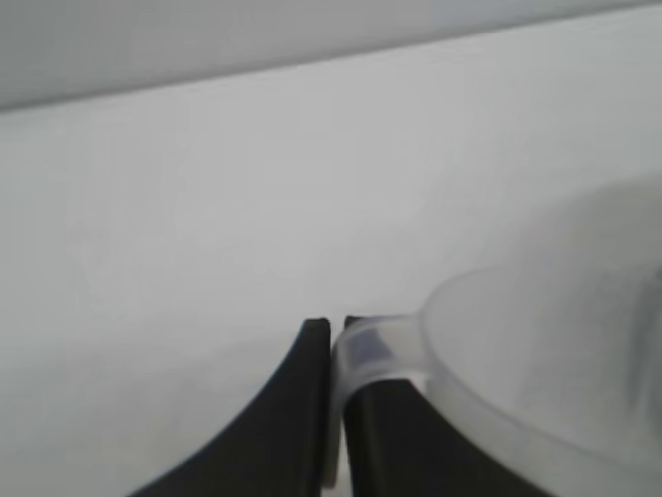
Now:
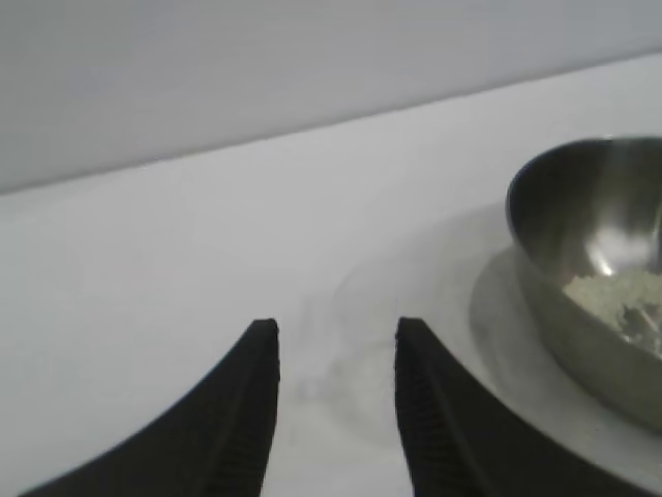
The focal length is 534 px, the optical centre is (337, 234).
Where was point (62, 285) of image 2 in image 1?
out of view
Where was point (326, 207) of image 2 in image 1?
[378, 183]
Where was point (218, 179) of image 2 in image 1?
[218, 131]
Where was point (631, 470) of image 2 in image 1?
out of view
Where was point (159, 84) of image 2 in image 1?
out of view
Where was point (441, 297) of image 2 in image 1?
[579, 352]
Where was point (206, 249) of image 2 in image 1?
[195, 240]
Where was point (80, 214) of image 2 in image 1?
[9, 174]
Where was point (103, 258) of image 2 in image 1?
[35, 247]
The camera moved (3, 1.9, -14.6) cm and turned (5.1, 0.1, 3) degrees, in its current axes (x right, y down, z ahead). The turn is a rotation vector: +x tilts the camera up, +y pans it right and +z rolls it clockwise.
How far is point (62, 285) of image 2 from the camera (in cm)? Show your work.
Same point in image 1: out of view, so can't triangulate
Depth by eye: about 37.9 cm
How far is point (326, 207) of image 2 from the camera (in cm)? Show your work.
Same point in image 1: (378, 183)
Lens distortion: small
Corrected for the turn = (378, 183) rotated by (-5.1, -0.1, -3) degrees = (375, 229)
Shift in x = 375 - 326 = 49 px
Pixels from centre = 375 - 337 = 38 px
Depth = (focal length * move right - pixels from centre * move ahead) / shift = (534 * 3 - 38 * (-14.6)) / 49 = (1602 - (-554.8)) / 49 = 2156.8 / 49 = 44.0 cm
